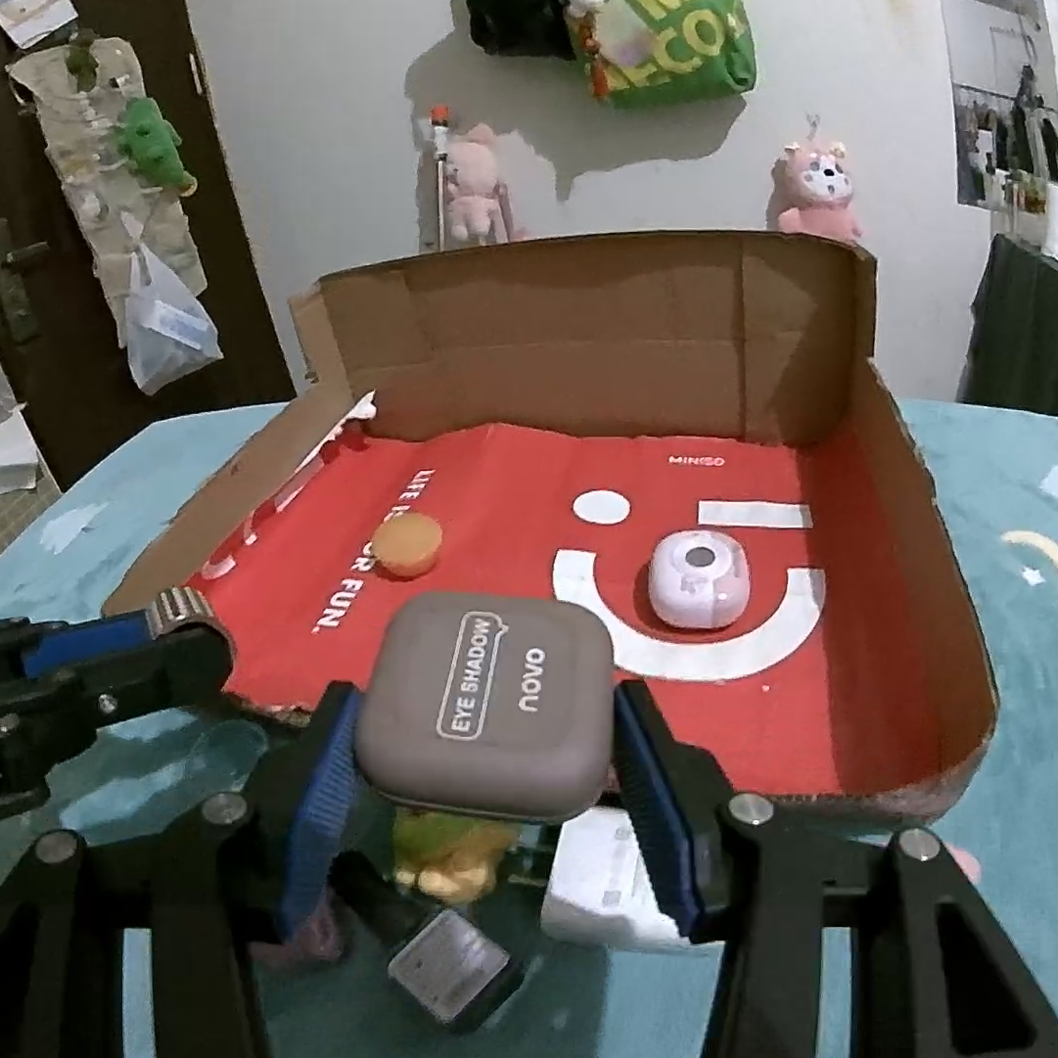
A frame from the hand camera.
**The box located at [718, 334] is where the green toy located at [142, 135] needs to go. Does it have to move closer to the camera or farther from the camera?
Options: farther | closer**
closer

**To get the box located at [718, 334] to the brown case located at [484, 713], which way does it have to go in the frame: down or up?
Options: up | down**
down

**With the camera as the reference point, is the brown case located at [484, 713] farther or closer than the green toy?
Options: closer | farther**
closer

